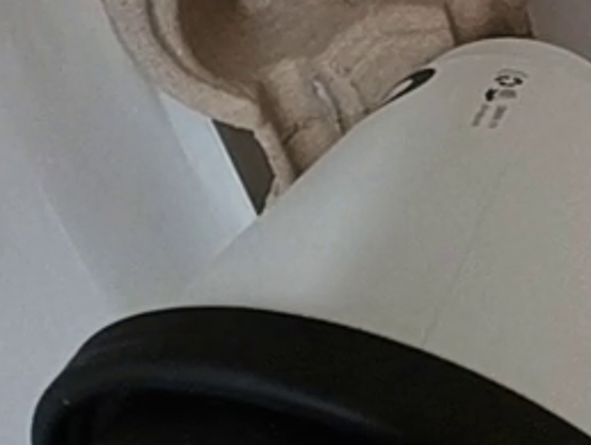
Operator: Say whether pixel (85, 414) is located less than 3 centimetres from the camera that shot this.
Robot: nope
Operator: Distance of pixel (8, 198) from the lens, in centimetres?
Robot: About 23.8 centimetres from the camera.
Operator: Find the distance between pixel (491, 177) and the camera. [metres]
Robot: 0.107 metres.
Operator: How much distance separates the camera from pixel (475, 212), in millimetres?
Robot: Roughly 98 millimetres.
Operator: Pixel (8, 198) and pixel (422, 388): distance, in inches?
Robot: Around 7.9 inches.
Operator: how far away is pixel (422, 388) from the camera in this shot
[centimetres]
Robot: It's 6.6 centimetres away.
